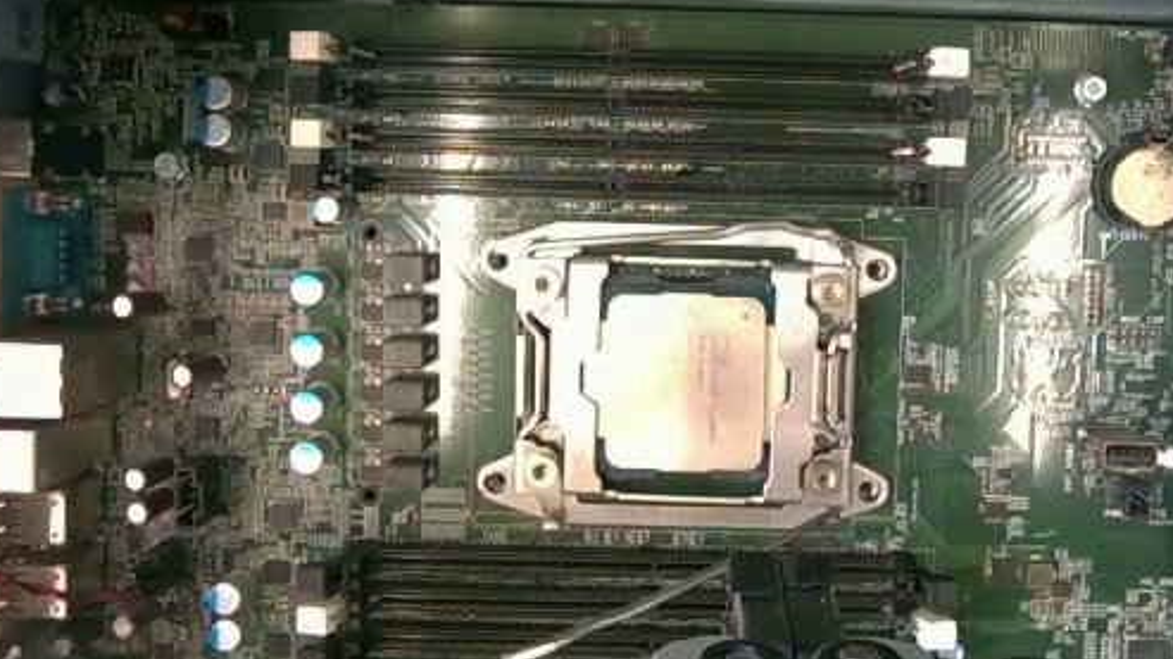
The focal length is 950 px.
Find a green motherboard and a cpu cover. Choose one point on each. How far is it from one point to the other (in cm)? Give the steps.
Green motherboard: at (1036, 438), depth: about 23.8 cm
Cpu cover: at (576, 396), depth: about 23.0 cm
Gap across the image: about 11.5 cm
Depth gap = 23.8 - 23.0 = 0.8 cm
Total distance = sqrt(gap across the image^2 + depth gap^2) = sqrt(11.5^2 + 0.8^2) = 11.5 cm
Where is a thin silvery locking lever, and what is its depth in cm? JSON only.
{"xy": [612, 619], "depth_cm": 23.4}
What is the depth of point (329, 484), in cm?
23.6
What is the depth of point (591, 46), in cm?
23.1
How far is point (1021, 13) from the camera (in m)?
0.220
